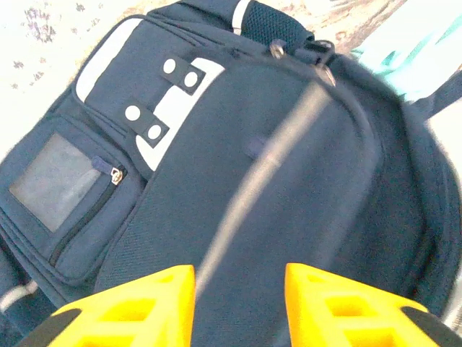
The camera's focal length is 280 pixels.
Which way to the bag @ <141, 134> from the tool tip, left or right?
The lateral correction needed for the bag @ <141, 134> is to the left.

Tell me how far the end effector's fingertips are from the zipper @ <103, 166>. No need to be exact.
Right now, the zipper @ <103, 166> is 24 cm from the gripper tips.

How far must I push the gripper forward so the fingertips line up with the bag @ <141, 134>? No need to be exact.
Along the gripper's pointing direction, the bag @ <141, 134> lies ahead of the fingertips by 20 cm.

